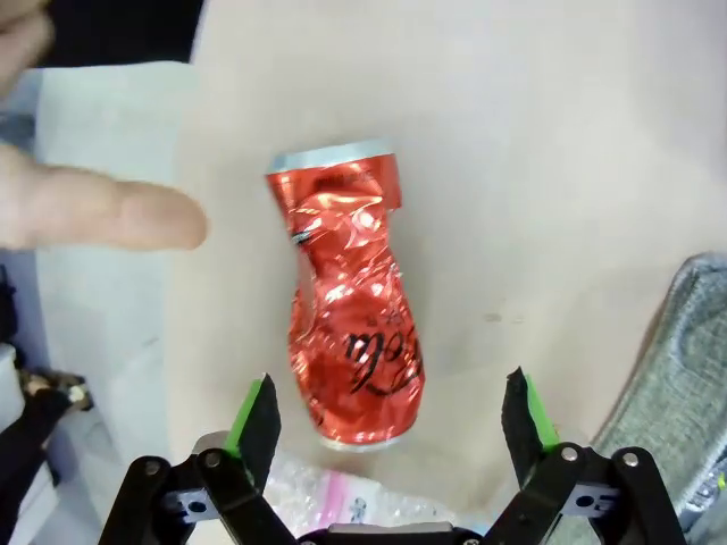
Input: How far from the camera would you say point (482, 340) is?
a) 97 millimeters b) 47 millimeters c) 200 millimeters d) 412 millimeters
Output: c) 200 millimeters
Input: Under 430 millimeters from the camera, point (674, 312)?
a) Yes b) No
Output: a) Yes
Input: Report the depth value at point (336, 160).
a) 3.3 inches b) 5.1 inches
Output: b) 5.1 inches
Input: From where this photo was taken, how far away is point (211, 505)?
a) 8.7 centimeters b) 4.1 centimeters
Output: a) 8.7 centimeters
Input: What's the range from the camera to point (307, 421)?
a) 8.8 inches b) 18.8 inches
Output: a) 8.8 inches
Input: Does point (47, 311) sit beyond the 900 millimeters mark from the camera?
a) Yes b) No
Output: a) Yes
